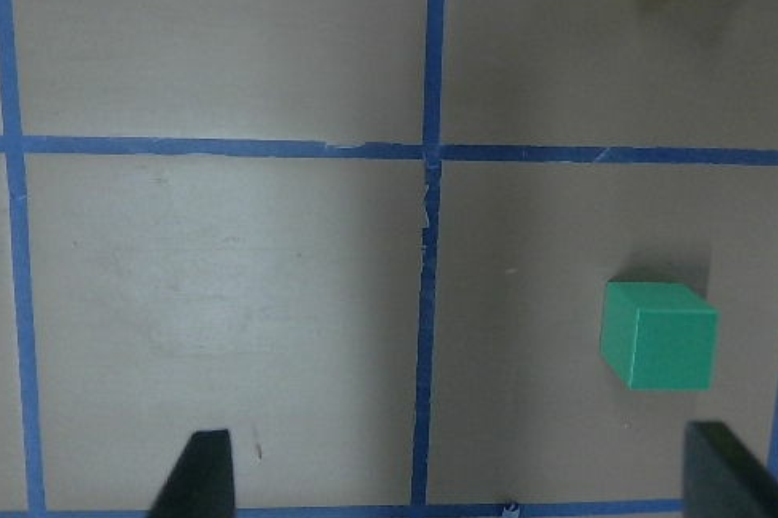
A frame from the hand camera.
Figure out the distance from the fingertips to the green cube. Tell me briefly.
roughly 29.5cm
